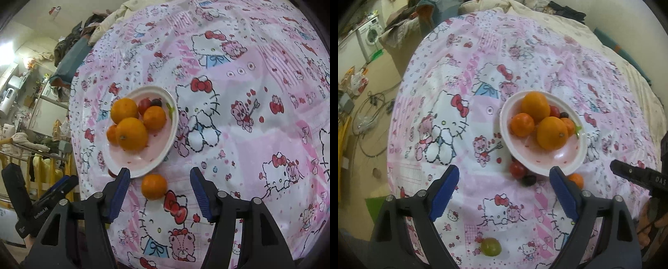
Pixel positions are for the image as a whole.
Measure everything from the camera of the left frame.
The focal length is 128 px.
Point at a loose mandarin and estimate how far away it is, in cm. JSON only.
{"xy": [154, 187], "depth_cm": 17.9}
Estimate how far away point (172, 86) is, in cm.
24.4
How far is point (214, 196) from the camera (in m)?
0.073
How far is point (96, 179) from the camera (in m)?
0.291
